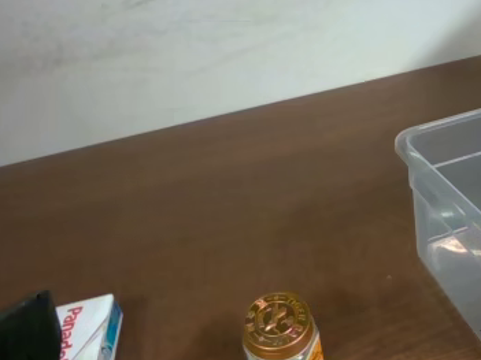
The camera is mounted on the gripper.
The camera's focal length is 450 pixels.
Question: How far must the fingertips go to be at the container at 281,333, in meters?
Answer: The gap is 0.154 m.

